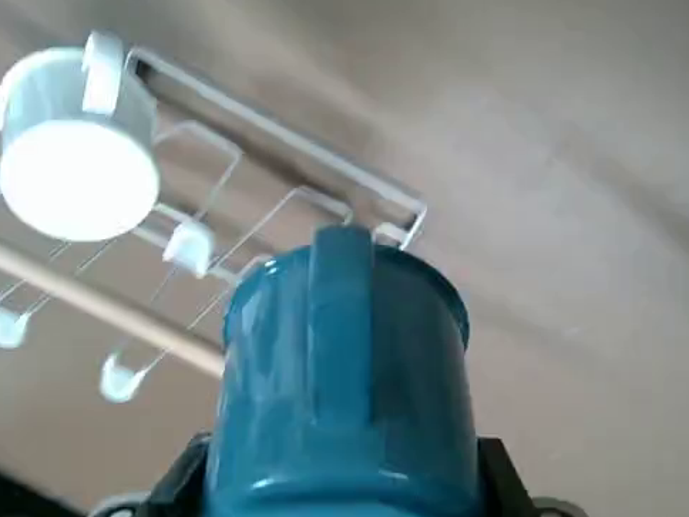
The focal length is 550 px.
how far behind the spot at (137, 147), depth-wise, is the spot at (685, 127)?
about 0.087 meters

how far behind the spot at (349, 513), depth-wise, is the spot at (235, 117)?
about 0.291 meters

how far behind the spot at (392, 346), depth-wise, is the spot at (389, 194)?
about 0.274 meters

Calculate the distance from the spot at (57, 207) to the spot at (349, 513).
about 0.211 meters

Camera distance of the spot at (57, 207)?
about 0.257 meters

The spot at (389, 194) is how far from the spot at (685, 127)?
about 0.198 meters

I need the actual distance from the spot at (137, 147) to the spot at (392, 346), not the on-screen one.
about 0.176 meters

